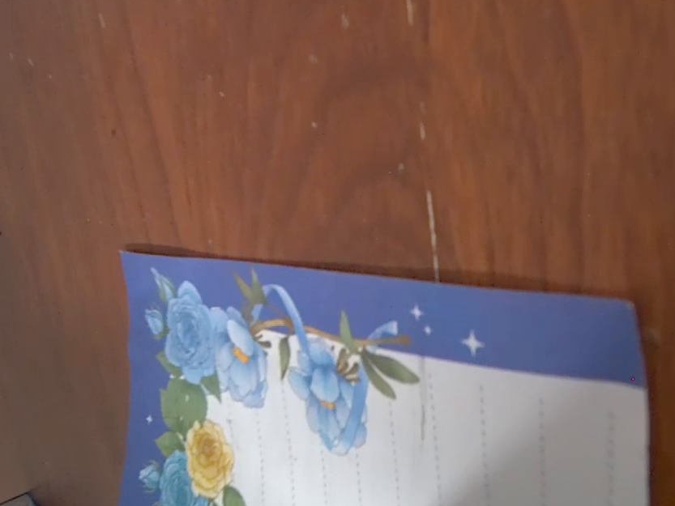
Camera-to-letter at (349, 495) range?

9.9 cm

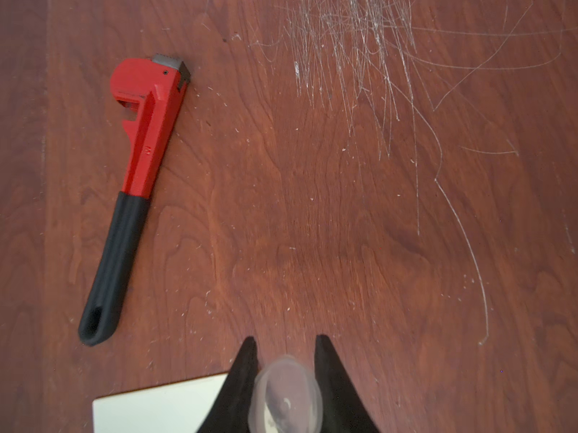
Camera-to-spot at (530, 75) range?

20.0 cm

